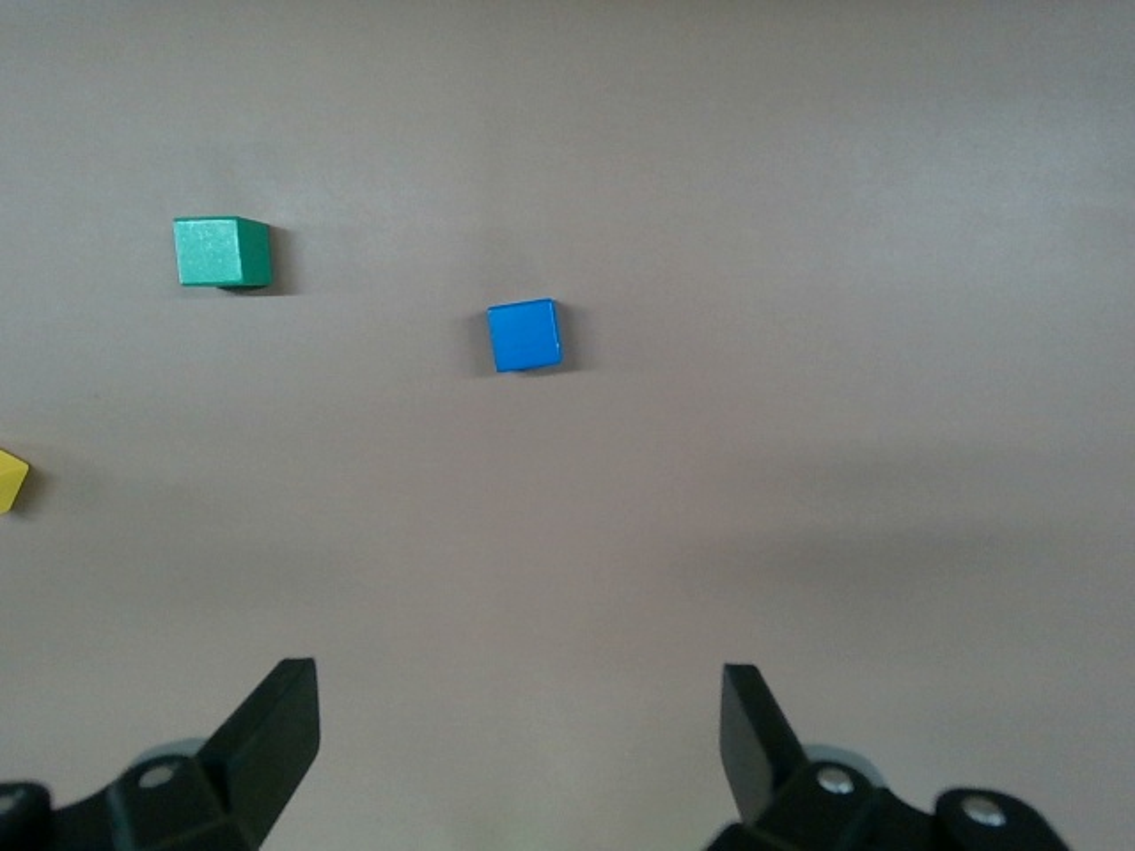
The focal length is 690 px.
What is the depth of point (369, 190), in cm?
54.6
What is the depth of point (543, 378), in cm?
56.8
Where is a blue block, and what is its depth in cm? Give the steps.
Pixel: (522, 328)
Endpoints: (492, 340), (557, 330)
Apparent size = √((557 − 492)² + (340 − 330)²) = 66 px
True size ≈ 5.0 cm
Distance = focal length × true size / apparent size = 690 × 5.0 / 66 = 52.3 cm
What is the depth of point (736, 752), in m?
0.139
